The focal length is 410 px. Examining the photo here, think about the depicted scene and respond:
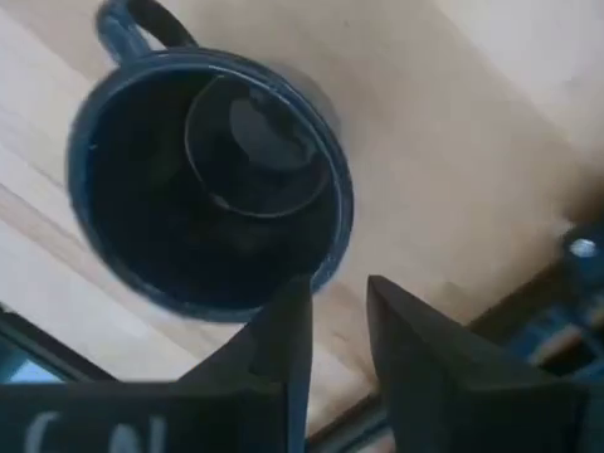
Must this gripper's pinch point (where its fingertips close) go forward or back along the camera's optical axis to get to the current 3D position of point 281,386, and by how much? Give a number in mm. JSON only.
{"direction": "back", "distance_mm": 50}

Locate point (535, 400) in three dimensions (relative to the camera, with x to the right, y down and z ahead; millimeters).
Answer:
(24, 18, 40)

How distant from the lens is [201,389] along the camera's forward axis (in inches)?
1.35

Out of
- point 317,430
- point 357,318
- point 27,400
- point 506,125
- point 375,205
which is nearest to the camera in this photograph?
point 27,400

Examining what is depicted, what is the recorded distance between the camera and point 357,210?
0.757 feet

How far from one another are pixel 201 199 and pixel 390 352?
0.164m

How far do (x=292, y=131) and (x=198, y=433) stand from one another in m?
0.194

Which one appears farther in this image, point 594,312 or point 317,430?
point 317,430

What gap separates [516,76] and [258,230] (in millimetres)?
152

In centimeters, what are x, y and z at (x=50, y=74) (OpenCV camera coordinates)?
(-13.9, -8.4, 22.6)

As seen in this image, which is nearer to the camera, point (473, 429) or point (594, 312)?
point (473, 429)

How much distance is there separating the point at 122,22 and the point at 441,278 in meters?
0.203

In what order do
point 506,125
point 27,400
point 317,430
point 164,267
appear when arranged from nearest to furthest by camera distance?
point 27,400
point 164,267
point 506,125
point 317,430

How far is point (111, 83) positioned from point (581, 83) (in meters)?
0.204

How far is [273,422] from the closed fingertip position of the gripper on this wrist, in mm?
58

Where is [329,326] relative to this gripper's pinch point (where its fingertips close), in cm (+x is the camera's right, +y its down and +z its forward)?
(0.5, 4.7, 15.7)

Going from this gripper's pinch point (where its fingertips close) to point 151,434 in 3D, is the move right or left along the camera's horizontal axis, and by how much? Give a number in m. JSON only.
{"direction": "left", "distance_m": 0.026}

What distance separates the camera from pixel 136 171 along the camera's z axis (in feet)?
0.591

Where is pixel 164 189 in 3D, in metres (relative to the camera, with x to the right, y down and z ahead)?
(-0.067, -0.018, 0.201)

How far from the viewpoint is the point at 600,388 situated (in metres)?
0.033

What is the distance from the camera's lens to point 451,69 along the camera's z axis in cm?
19.5

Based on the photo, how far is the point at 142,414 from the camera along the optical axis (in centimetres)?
3.5

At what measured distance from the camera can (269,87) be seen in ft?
0.417

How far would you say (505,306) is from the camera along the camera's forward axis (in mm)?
237

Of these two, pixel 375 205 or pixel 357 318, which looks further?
pixel 357 318

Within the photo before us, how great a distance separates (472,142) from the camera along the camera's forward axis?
0.207 metres
